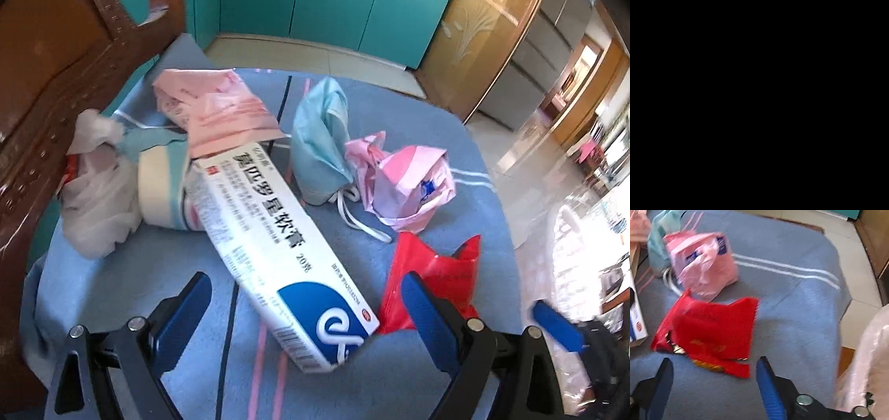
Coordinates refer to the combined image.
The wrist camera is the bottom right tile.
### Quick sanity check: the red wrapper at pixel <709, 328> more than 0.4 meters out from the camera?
No.

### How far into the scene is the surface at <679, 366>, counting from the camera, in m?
0.166

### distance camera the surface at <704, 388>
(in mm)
158

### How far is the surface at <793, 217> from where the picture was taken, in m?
1.268

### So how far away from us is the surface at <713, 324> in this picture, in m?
0.161

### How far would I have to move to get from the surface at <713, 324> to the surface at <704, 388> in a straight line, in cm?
5.5

